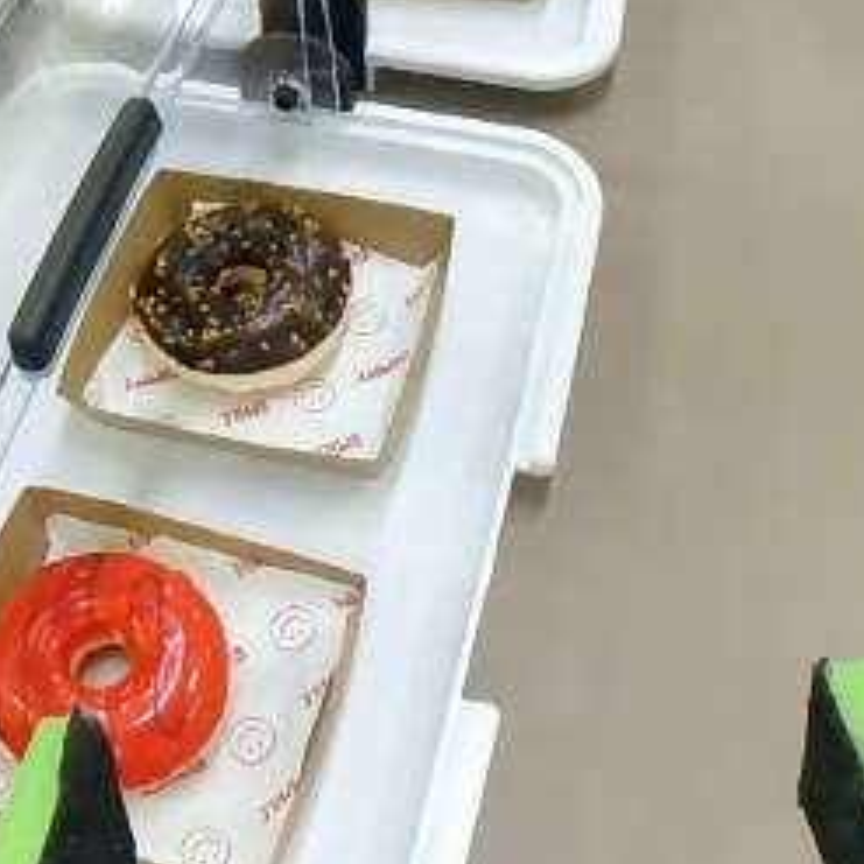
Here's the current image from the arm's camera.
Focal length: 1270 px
From where the picture was taken, the chocolate donut located at <246, 295> is about 53.3cm away.
The Euclidean distance from the chocolate donut located at <246, 295> to the red-glazed donut located at <89, 603> measures 15.1cm.
The red-glazed donut located at <89, 603> appears at a camera distance of 45.0cm.
